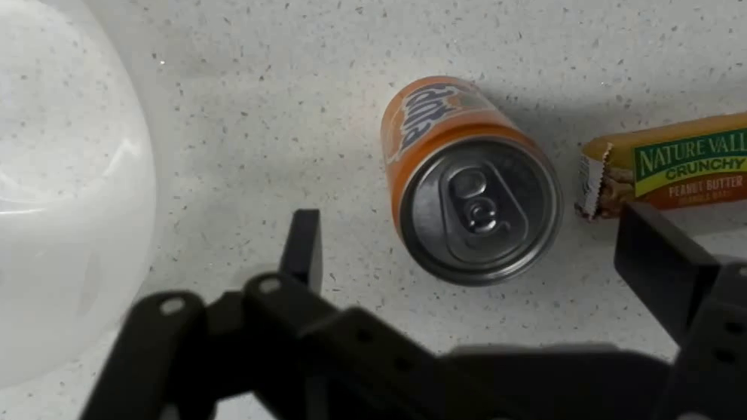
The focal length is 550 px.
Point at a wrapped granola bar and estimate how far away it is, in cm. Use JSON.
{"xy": [704, 160], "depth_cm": 26.7}
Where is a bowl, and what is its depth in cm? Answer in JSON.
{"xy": [21, 278], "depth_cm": 26.4}
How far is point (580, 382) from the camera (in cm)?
8.9
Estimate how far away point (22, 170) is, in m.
0.28
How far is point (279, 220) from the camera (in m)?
0.29
